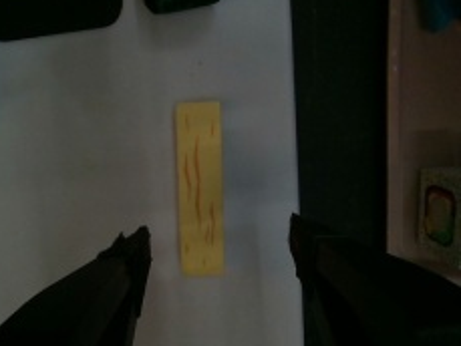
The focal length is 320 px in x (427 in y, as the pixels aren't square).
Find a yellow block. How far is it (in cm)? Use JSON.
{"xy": [200, 192], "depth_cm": 20.0}
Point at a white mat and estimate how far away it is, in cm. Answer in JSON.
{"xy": [67, 163], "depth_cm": 20.1}
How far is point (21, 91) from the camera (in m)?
0.20
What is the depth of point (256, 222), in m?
0.21
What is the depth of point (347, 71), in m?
0.20
